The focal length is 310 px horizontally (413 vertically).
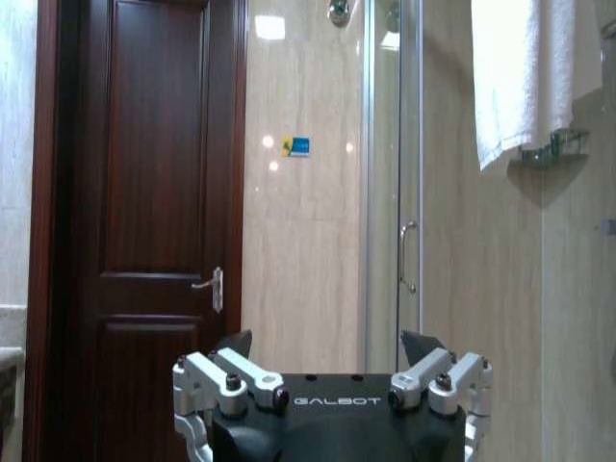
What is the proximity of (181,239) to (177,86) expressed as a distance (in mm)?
500

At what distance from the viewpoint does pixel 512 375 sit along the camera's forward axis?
1.395 m

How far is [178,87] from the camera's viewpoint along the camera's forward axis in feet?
4.438

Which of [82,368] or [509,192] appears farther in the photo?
[509,192]

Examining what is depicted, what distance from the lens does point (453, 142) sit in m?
1.395

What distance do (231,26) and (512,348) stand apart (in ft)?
5.446

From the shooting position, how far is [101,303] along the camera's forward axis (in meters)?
1.300

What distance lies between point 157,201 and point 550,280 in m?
1.707

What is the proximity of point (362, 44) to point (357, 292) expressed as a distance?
0.793 metres

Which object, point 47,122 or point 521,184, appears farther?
point 521,184

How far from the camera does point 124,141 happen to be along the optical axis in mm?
1321

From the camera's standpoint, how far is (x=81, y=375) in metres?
1.283

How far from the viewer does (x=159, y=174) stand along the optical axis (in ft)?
4.381

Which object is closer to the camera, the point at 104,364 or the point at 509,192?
the point at 104,364

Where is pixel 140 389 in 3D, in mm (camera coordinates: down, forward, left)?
(487, 1316, 724)

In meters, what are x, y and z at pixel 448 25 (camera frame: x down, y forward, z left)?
(-0.708, 1.390, -0.616)

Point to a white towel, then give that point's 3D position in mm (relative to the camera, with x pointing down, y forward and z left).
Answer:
[520, 78], at (-227, 593, -402)

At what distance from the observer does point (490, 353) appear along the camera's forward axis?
1328 millimetres
